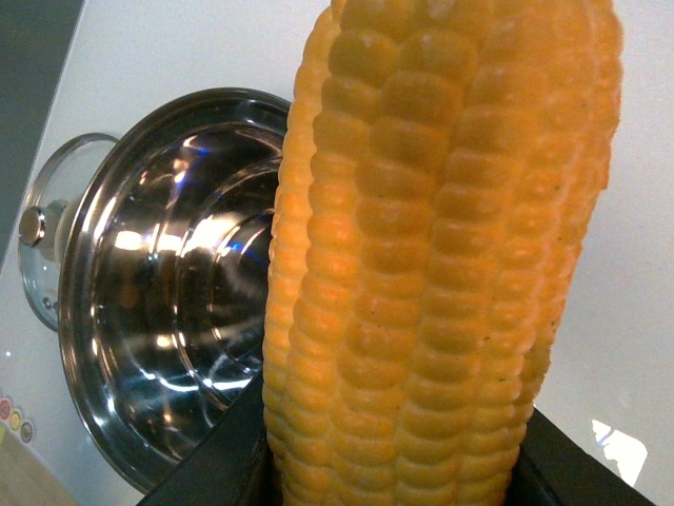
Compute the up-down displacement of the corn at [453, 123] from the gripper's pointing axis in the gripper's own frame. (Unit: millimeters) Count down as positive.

-58

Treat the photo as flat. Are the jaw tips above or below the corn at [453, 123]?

below

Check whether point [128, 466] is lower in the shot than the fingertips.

yes

